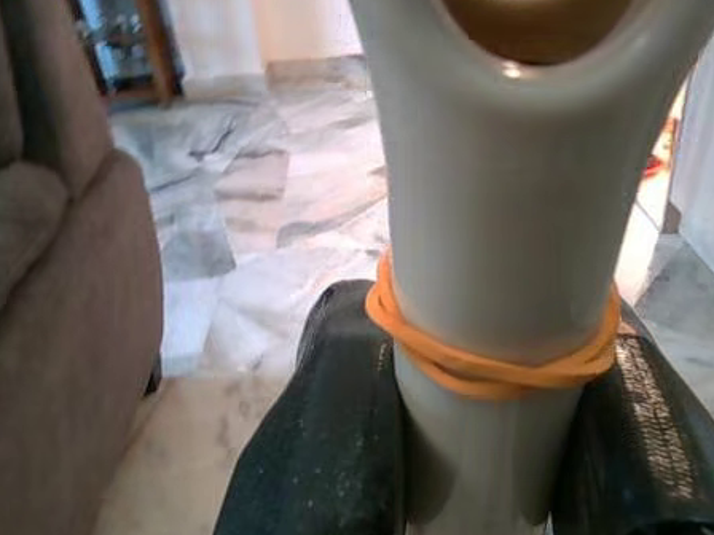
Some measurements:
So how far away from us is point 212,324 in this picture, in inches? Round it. About 55 inches.
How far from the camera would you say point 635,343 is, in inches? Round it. About 3 inches.
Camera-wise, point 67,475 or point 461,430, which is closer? Point 461,430.
